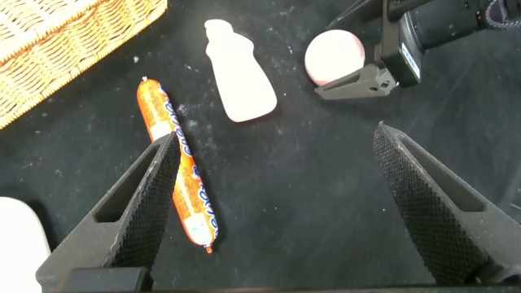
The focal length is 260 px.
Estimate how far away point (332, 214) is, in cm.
27.0
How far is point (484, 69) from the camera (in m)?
0.369
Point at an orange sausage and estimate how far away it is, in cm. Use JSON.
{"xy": [190, 196], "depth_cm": 22.8}
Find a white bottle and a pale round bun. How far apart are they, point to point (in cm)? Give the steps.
White bottle: at (247, 92), depth: about 26.6 cm
Pale round bun: at (335, 54), depth: about 29.1 cm
Difference across the image: about 10.9 cm
Depth difference = 29.1 - 26.6 = 2.5 cm
Distance = sqrt(difference across the image^2 + depth difference^2) = sqrt(10.9^2 + 2.5^2) = 11.2 cm
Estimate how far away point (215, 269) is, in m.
0.237
